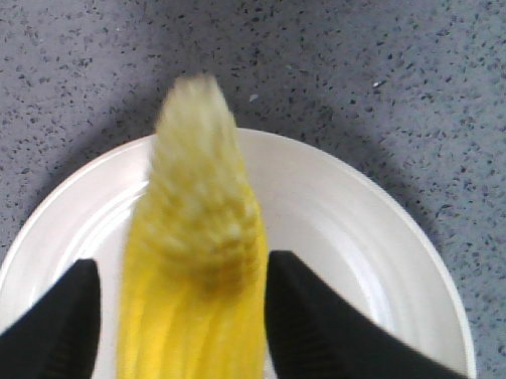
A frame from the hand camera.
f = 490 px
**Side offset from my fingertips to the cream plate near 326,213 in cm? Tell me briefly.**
Estimate: 5.8 cm right.

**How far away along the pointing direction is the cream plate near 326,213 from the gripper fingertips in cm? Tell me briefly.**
Roughly 7.1 cm.

